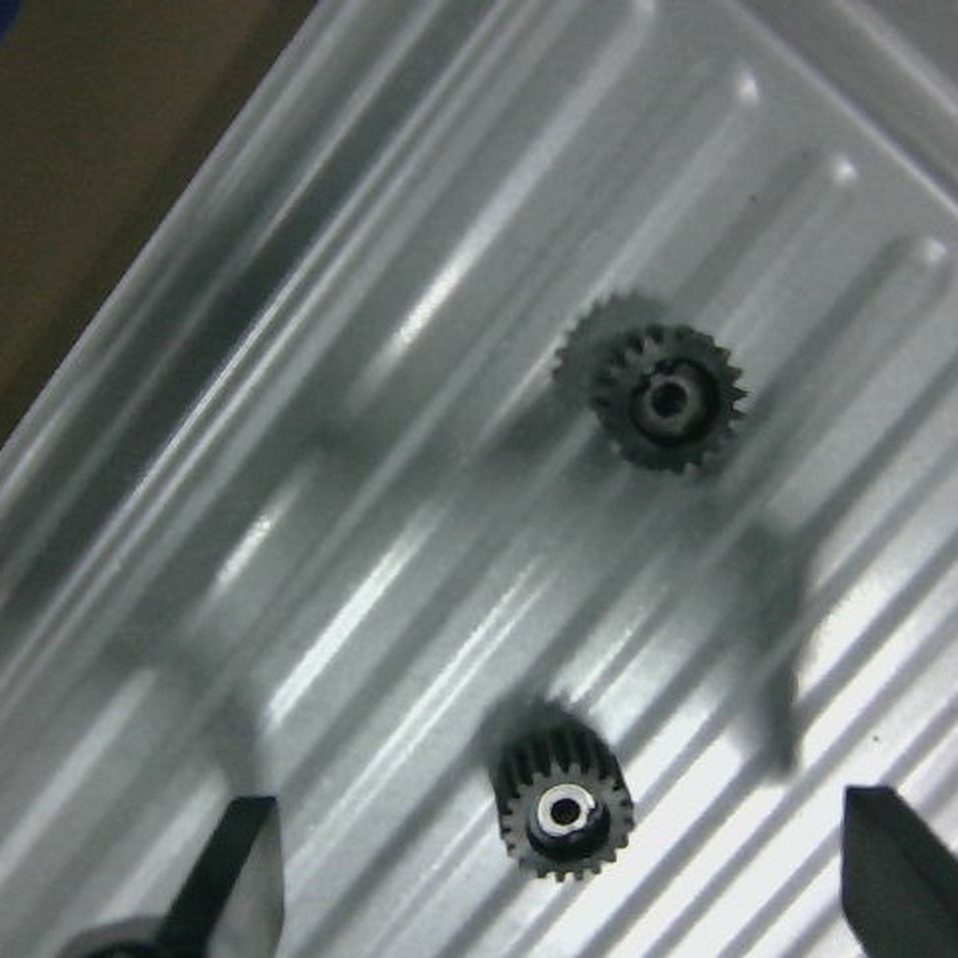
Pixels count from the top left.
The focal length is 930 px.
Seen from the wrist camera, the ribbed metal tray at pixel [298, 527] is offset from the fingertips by 4.1 cm left.
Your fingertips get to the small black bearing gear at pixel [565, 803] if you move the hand 0.1 cm right, 0.8 cm up and 1.2 cm back.
